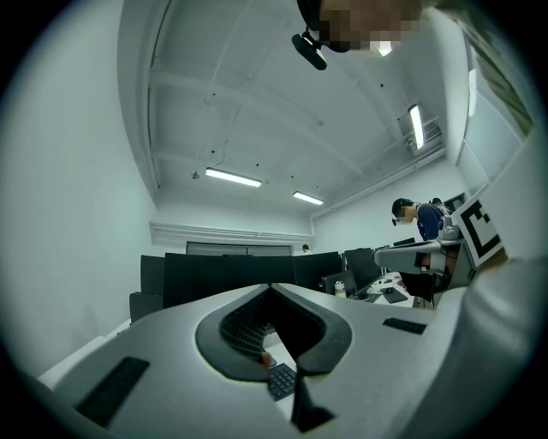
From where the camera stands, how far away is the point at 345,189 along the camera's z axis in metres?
3.969

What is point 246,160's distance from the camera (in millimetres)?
2832

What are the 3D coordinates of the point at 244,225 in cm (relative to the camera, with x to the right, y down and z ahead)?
(-81.6, 17.6, 369.5)

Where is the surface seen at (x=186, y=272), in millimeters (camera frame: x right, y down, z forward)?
(-294, 179, 376)

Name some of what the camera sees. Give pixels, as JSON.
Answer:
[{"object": "keyboard", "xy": [280, 379]}]

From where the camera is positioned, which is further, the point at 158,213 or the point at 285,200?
the point at 285,200

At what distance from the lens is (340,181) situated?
3769mm

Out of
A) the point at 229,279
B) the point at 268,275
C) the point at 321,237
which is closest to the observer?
the point at 229,279

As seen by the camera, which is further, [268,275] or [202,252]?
[202,252]

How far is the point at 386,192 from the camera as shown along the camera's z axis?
2985mm

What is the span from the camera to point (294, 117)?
6.460 feet

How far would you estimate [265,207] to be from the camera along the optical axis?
4.276m

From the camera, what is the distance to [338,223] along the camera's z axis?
4124 mm

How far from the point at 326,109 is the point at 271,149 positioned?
1378mm

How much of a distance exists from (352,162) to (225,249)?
4.255m

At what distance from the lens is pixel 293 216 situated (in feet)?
15.599

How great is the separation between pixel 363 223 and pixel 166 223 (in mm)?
5273

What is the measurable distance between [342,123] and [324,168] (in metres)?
1.299
